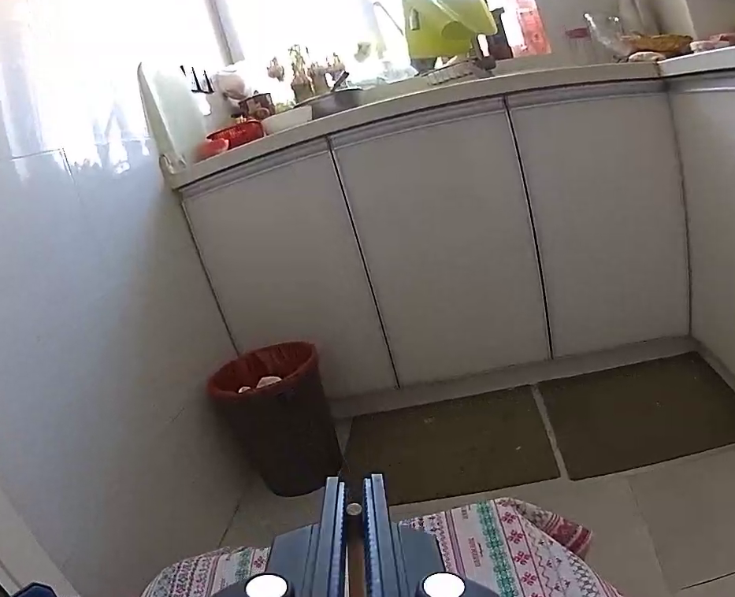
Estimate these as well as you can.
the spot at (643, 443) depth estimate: 89cm.
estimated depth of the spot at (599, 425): 99cm.
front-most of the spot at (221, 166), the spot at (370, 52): The spot at (221, 166).
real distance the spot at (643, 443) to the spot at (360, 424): 73cm.
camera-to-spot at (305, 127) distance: 104cm.
